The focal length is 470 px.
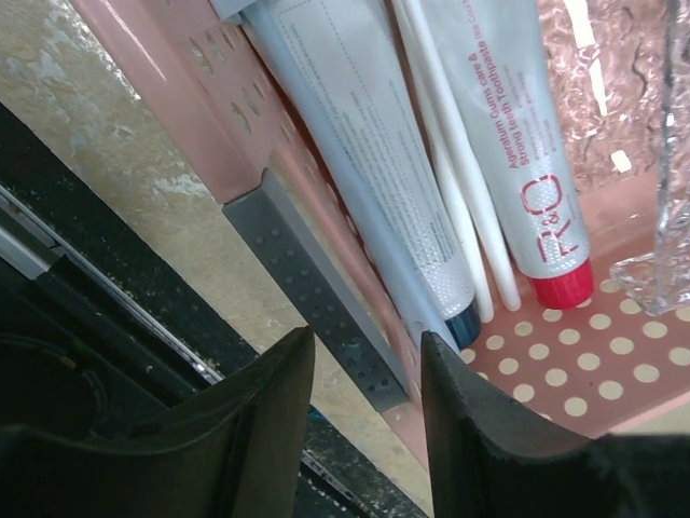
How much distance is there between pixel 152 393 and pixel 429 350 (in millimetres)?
166

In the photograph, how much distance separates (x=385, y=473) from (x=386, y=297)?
0.559 ft

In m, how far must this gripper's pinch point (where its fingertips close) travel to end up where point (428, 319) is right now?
0.041

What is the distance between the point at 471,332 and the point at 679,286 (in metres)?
0.085

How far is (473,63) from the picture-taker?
156mm

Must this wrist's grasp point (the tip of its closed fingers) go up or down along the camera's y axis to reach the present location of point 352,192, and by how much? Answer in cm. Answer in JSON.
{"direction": "up", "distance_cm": 4.8}

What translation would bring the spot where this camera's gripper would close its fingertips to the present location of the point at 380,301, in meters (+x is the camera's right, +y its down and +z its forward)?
(0.005, -0.010, 0.014)

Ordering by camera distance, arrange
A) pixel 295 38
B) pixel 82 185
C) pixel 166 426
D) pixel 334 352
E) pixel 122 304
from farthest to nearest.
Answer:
pixel 122 304 → pixel 82 185 → pixel 295 38 → pixel 334 352 → pixel 166 426

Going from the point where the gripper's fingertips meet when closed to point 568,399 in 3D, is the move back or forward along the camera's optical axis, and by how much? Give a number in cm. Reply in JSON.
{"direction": "forward", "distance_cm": 2.7}

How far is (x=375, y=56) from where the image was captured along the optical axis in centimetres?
15.7

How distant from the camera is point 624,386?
0.551 ft

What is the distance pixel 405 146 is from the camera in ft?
0.539

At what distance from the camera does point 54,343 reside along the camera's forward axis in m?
0.205

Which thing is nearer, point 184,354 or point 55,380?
point 55,380

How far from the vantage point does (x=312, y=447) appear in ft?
0.914

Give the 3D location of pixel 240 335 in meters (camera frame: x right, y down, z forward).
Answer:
(-0.049, 0.037, 0.229)

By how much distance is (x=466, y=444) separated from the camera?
0.063 metres

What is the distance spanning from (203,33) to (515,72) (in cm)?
10.3

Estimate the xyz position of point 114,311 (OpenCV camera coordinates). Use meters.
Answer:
(-0.102, 0.023, 0.217)

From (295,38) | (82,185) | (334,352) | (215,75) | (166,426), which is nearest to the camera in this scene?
(166,426)

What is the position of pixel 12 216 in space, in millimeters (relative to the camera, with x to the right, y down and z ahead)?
(-130, -17, 195)

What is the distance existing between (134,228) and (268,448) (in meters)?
0.136

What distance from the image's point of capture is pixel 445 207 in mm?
185

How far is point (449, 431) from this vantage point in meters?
0.076

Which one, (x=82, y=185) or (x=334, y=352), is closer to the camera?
(x=334, y=352)

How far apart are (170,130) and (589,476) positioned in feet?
0.310
